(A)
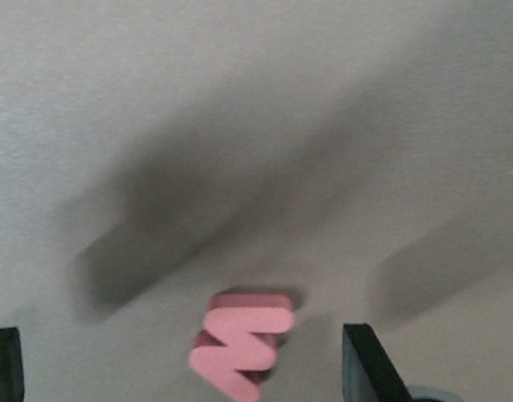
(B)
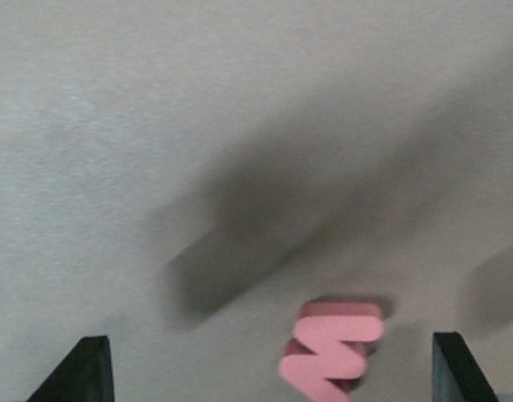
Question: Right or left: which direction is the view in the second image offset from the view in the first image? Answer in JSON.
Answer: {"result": "left"}

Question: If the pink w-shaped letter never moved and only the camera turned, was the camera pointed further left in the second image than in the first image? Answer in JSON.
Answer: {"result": "yes"}

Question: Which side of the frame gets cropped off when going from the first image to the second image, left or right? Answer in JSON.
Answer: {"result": "right"}

